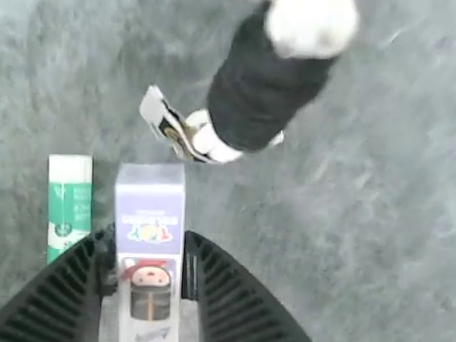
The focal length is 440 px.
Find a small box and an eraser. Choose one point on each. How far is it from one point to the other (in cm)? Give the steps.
Small box: at (148, 190), depth ≈ 11.5 cm
Eraser: at (69, 179), depth ≈ 19.7 cm
Difference across the image ≈ 4.1 cm
Depth difference = 19.7 − 11.5 = 8.2 cm
Distance = √(difference across the image² + depth difference²) = √(4.1² + 8.2²) = 9.2 cm
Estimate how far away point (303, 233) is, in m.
0.224
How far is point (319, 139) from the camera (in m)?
0.227
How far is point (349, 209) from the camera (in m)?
0.227
